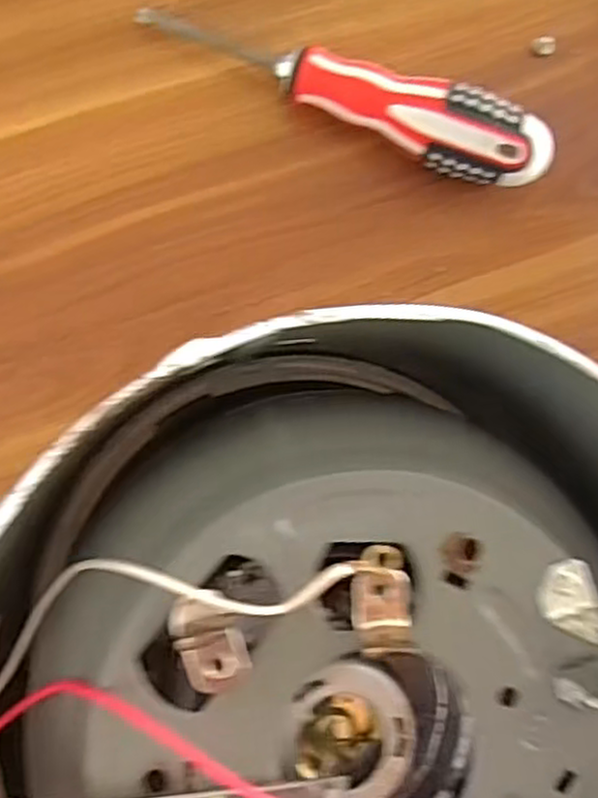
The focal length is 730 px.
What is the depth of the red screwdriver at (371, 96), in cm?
31.8
